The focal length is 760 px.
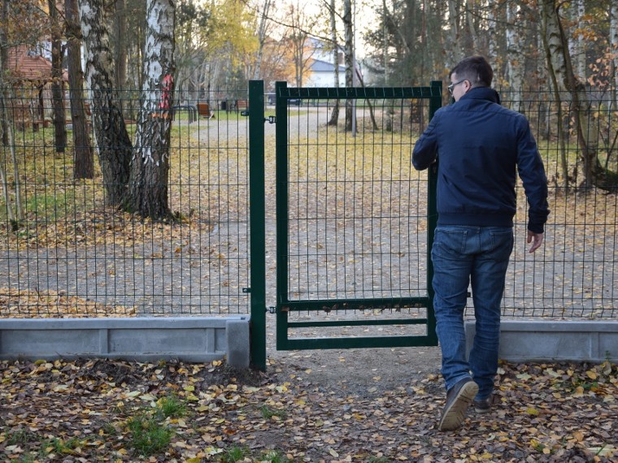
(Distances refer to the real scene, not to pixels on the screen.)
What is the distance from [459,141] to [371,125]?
211 cm

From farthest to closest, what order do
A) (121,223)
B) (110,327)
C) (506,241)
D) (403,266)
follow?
(403,266) → (121,223) → (110,327) → (506,241)

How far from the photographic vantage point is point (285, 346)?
231 inches

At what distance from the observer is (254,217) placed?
568 centimetres

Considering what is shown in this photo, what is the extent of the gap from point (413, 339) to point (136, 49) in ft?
116

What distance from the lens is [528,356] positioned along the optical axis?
5834 millimetres

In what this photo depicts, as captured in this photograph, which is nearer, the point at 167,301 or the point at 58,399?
the point at 58,399

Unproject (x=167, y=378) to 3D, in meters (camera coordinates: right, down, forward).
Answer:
(-1.05, 1.09, 5.61)

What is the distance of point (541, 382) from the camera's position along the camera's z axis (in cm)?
557

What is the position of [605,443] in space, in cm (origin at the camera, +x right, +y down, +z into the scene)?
(178, 128, 458)

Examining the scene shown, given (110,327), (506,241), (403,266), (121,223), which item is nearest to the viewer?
(506,241)

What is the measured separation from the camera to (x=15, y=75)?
1463cm

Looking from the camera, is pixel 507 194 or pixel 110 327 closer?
pixel 507 194

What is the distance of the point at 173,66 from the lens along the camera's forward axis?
39.6 feet

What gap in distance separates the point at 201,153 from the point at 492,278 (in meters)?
3.16

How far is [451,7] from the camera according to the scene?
2699 cm

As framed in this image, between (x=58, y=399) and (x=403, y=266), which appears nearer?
(x=58, y=399)

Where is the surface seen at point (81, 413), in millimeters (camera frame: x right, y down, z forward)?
(-1499, 1199, 4960)

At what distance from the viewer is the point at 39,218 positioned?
1291 centimetres

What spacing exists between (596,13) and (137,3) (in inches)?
670

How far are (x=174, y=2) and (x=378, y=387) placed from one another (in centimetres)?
878

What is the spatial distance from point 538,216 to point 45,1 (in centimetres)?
2067

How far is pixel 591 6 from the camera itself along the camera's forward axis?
2120 cm
